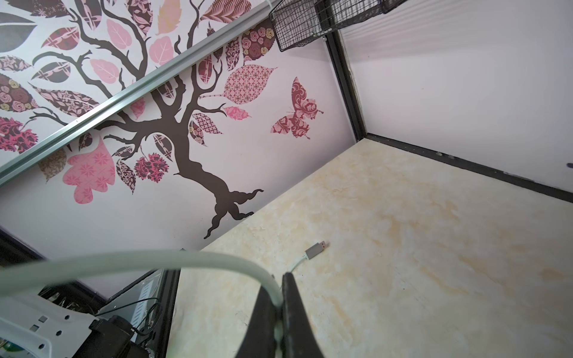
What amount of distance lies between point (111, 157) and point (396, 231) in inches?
27.89

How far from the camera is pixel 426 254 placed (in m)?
0.33

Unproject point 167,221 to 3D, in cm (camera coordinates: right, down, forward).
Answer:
(-35.5, 15.6, 64.6)

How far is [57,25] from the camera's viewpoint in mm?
436

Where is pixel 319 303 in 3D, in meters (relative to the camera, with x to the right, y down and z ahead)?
(0.070, 0.215, 0.343)

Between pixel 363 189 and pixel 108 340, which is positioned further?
pixel 363 189

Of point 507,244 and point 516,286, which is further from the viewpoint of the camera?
point 507,244

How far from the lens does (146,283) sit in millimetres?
624

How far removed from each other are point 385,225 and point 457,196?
136 mm

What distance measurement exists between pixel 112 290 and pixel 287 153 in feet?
2.37

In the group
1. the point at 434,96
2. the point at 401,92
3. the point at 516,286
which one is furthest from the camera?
the point at 401,92

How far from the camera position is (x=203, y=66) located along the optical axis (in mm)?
539

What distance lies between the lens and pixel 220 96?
574 millimetres

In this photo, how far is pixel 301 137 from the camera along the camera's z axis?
68.6cm

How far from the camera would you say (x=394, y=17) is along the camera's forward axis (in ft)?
1.40

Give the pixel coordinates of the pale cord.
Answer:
[155, 257]

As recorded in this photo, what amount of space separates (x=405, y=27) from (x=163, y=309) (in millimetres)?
820

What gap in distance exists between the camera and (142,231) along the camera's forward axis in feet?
2.08
